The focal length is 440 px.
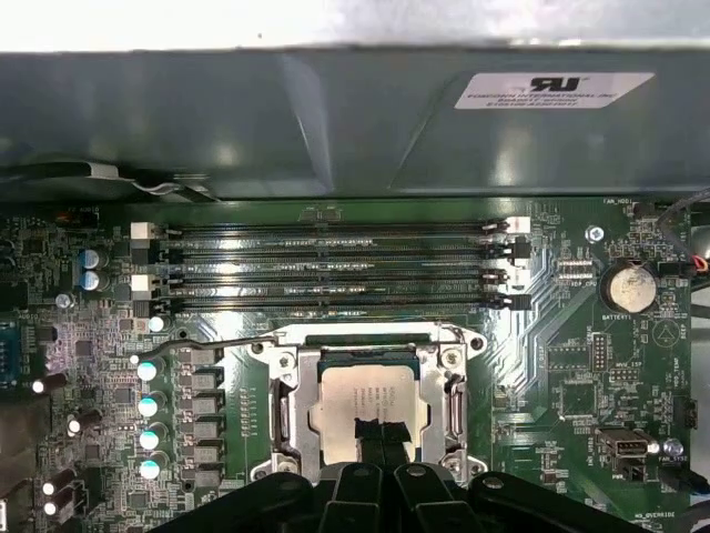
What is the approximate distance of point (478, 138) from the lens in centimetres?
10.7

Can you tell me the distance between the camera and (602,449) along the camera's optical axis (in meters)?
0.19

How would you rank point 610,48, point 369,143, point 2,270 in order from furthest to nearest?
point 2,270 → point 369,143 → point 610,48

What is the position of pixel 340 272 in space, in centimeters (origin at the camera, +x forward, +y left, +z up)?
(18.9, 0.6, 0.0)

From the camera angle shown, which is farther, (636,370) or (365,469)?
(636,370)

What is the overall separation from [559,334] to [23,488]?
0.784 ft

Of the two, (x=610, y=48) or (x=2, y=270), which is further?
(x=2, y=270)

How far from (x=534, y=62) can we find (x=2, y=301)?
0.21 meters

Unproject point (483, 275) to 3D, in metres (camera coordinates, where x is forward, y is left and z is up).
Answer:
(0.188, -0.055, -0.002)

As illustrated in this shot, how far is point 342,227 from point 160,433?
11.7 centimetres

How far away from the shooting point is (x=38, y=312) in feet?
0.62

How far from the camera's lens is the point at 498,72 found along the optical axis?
0.07 metres

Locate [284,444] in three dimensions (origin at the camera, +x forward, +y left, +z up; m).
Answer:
(0.189, 0.030, -0.074)

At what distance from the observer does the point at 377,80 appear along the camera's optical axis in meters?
0.07

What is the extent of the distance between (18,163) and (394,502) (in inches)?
5.60

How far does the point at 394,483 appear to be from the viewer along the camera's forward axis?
0.11m

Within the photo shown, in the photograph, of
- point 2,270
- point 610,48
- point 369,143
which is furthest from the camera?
point 2,270

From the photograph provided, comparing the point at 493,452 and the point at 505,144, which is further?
the point at 493,452

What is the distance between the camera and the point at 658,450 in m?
0.18

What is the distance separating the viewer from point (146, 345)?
7.46 inches

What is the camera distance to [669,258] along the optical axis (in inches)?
7.55

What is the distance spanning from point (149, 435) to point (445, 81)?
0.587ft
